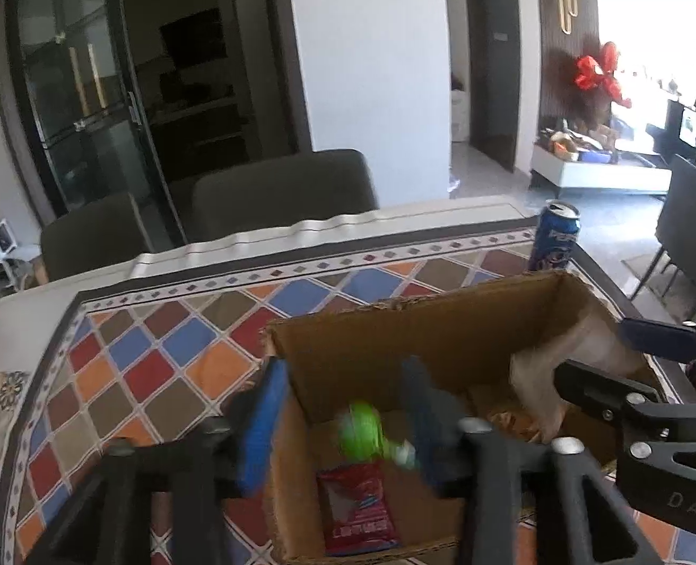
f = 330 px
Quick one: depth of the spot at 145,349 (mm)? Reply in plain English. The distance between the camera and the spot at 145,349 comes out to 393 mm.
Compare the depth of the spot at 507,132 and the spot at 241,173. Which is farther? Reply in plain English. Between the spot at 507,132 and the spot at 241,173, the one lying at greater depth is the spot at 507,132.
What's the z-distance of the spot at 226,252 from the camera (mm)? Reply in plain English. The z-distance from the camera to the spot at 226,252 is 563 mm.
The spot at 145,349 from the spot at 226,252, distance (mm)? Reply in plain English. Going straight from the spot at 145,349 to the spot at 226,252 covers 236 mm.
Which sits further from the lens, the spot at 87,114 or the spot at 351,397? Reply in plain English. Between the spot at 351,397 and the spot at 87,114, the greater distance from the camera belongs to the spot at 87,114.
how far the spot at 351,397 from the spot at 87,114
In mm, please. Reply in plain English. The direct distance between the spot at 351,397 and the spot at 87,114 works out to 1705 mm.
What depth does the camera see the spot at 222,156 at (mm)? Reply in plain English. The camera sees the spot at 222,156 at a depth of 2915 mm.
